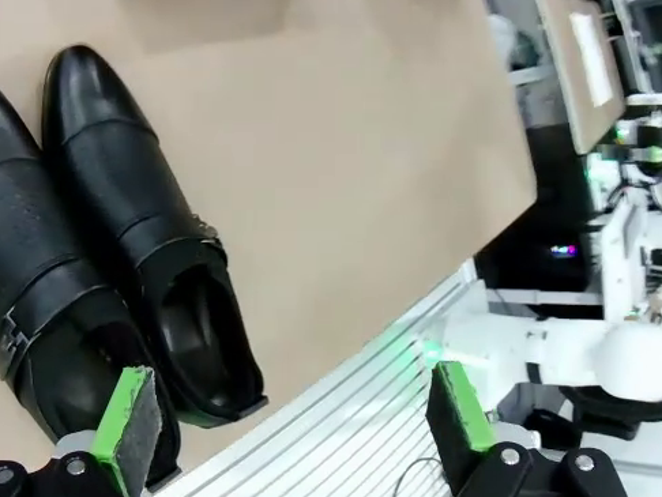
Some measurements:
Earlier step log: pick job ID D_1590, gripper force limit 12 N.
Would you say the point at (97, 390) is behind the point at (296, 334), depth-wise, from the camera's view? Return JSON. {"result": false}
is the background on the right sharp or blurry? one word Blurry
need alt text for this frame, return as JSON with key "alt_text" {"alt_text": "Wrist camera view of a pair of black buckled shoes on a tan table, with green-padded gripper fingers at the bottom edge"}
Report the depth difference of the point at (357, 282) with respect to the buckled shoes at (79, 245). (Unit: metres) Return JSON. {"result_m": 0.268}
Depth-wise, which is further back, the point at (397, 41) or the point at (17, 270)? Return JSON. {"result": "point at (397, 41)"}
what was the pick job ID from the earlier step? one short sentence The pick job ID was D_1590.
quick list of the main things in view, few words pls black shoes, tan tabletop, green-padded gripper fingers, white robot arm
